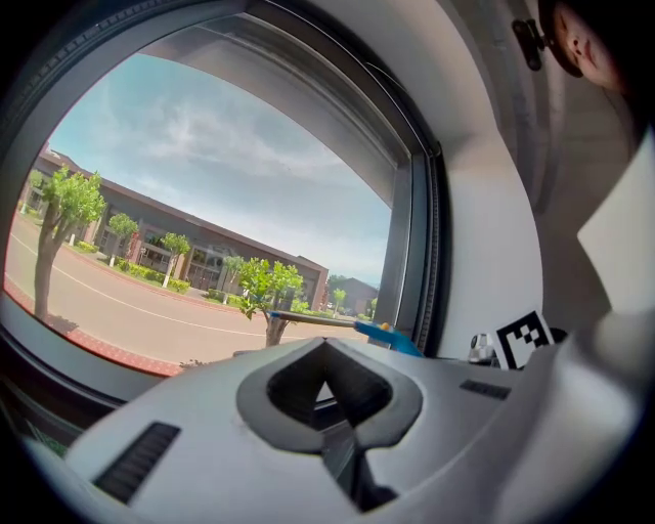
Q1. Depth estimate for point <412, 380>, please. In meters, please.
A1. 0.052 meters.

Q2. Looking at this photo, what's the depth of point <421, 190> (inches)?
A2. 17.2 inches.

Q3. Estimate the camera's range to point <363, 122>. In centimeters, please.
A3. 43.5 centimeters.

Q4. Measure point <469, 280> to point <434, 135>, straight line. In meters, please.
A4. 0.586 meters.

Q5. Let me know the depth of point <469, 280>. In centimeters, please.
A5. 32.7 centimeters.

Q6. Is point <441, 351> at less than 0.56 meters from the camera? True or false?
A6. True.

